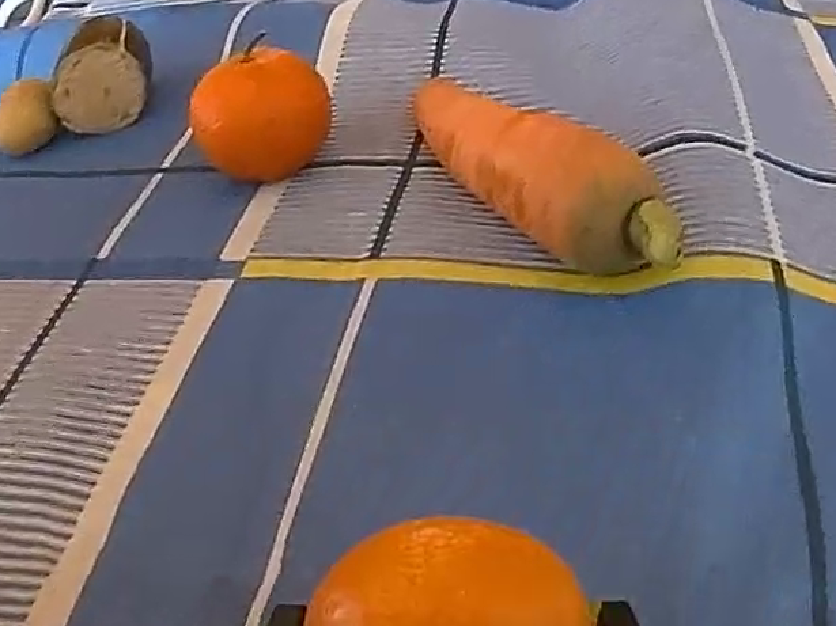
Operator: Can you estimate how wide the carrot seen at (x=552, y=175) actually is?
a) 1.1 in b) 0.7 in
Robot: a) 1.1 in
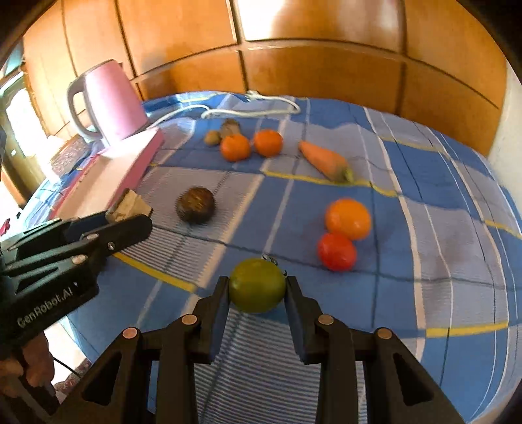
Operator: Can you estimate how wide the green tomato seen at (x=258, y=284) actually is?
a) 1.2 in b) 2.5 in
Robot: a) 1.2 in
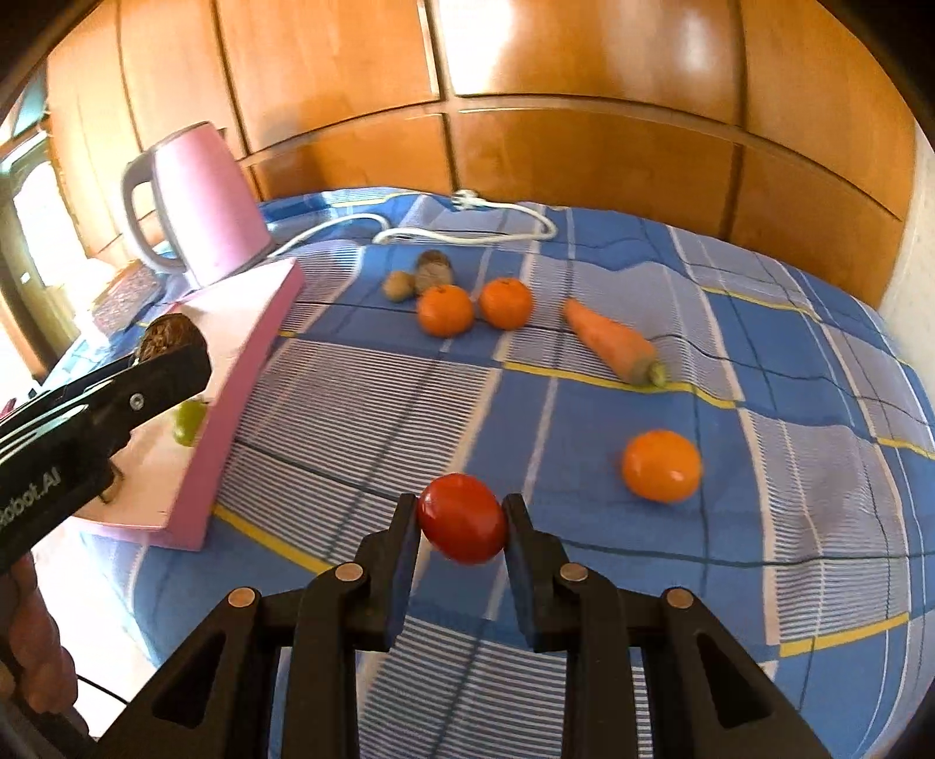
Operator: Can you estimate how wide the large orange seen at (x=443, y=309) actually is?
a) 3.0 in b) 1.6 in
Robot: b) 1.6 in
